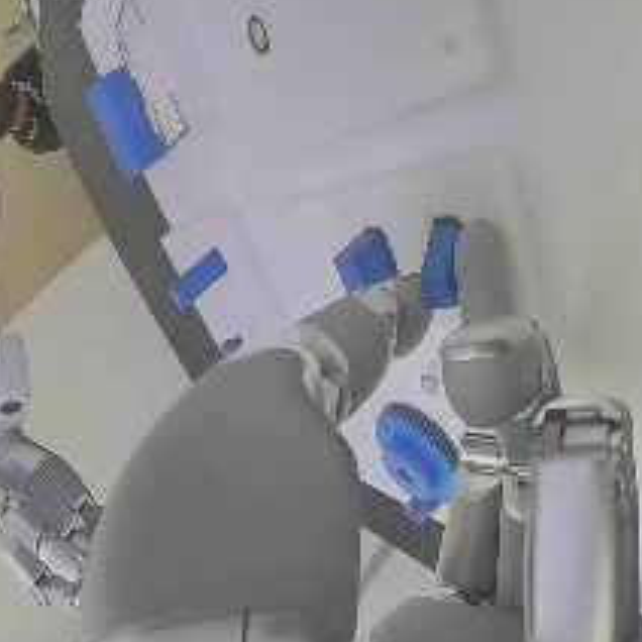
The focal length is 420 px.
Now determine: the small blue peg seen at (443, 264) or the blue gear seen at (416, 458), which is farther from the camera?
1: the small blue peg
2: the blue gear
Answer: 2
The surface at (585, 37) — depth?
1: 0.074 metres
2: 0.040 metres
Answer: 1
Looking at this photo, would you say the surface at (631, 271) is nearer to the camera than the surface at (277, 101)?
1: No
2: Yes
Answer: 2
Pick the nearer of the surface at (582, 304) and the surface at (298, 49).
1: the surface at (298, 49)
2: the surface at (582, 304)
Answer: 2
